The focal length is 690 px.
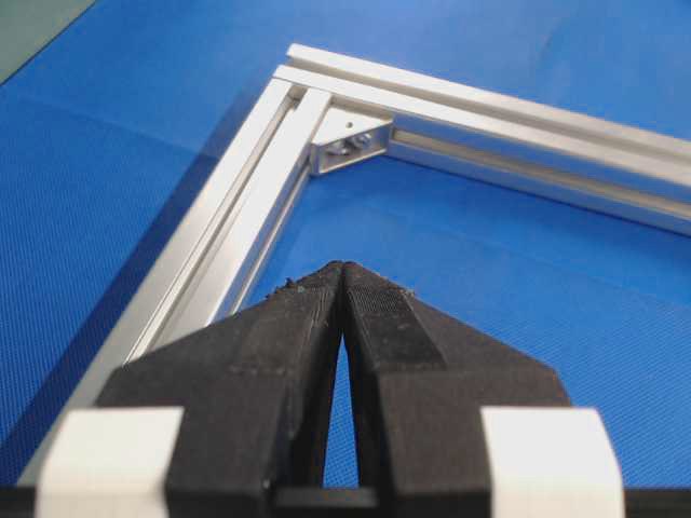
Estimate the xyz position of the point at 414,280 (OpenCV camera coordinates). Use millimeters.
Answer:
(28, 9, 235)

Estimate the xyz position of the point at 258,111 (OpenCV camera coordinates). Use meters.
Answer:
(-0.027, -0.052, 0.251)

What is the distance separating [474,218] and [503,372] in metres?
0.18

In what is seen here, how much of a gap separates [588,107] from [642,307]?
10.3 centimetres

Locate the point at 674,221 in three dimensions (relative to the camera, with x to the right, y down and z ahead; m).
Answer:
(0.124, -0.012, 0.249)

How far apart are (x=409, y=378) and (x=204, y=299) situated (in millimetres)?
138

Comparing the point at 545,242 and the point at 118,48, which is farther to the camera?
the point at 118,48

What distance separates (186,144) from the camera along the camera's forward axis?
26.8cm

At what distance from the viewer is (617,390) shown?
8.42 inches

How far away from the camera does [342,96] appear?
0.26 m

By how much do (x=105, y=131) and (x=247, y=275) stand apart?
0.313 feet

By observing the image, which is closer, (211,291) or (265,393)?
(265,393)

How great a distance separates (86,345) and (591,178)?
0.18 m

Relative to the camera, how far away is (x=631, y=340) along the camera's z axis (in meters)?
0.23

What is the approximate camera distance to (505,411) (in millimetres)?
68

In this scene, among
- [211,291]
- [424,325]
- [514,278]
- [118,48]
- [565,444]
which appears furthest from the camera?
[118,48]

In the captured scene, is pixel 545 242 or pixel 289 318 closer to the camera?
pixel 289 318

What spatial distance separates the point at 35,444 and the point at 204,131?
5.30 inches

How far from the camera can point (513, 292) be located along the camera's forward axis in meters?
0.23

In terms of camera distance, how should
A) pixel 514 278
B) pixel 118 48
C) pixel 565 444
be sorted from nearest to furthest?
1. pixel 565 444
2. pixel 514 278
3. pixel 118 48

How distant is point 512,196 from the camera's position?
0.26 m

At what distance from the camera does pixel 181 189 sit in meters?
0.25

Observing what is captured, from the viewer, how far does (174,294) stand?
20.4cm
